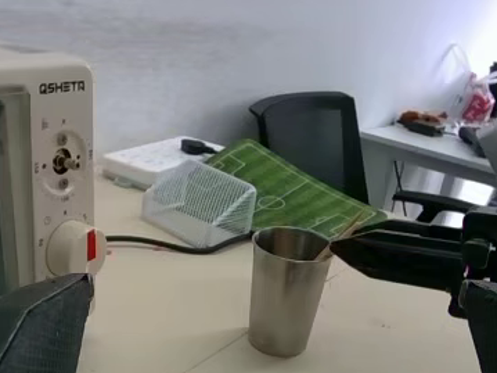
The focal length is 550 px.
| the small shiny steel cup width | 50 mm |
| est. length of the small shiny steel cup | 101 mm |
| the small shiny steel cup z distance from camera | 386 mm |
